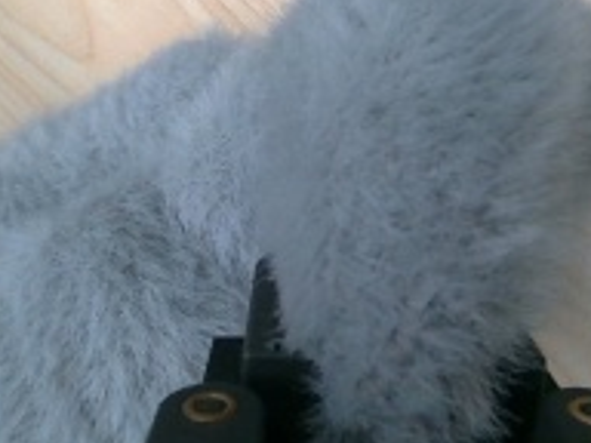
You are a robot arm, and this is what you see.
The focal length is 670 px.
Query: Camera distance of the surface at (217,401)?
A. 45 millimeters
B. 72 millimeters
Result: B.
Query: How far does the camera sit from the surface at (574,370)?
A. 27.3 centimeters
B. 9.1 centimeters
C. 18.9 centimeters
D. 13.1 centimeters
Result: D.
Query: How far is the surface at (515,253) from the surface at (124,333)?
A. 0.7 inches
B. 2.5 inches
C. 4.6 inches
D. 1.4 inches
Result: B.
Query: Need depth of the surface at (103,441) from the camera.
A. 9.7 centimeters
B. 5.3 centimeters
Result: A.
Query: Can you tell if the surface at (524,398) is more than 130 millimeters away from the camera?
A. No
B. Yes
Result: A.
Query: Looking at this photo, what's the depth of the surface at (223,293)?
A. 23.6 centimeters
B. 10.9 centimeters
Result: B.
